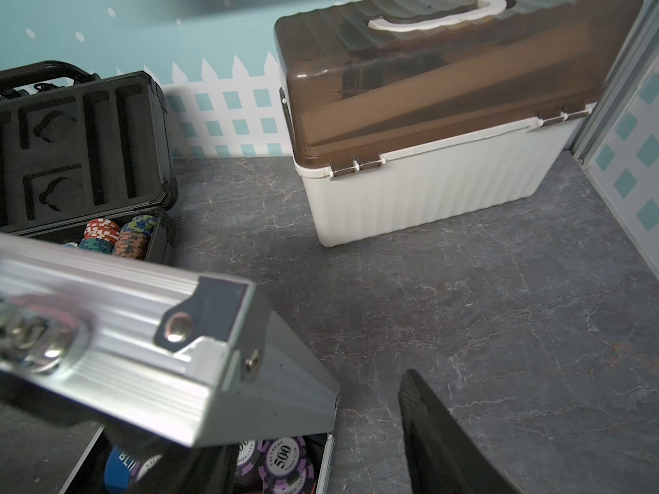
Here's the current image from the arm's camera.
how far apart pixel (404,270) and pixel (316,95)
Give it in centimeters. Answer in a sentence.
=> Going straight from pixel (404,270) to pixel (316,95) covers 21.7cm.
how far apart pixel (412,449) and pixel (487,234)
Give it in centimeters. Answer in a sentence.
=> Going straight from pixel (412,449) to pixel (487,234) covers 35.6cm.
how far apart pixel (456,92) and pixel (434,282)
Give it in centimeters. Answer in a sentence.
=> Going straight from pixel (456,92) to pixel (434,282) covers 19.2cm.
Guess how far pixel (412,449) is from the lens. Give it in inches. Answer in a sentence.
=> In camera coordinates, pixel (412,449) has a depth of 3.1in.
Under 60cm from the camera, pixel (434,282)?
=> yes
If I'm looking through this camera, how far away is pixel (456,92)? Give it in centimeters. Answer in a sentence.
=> Seen from the camera, pixel (456,92) lies at a depth of 26.6cm.
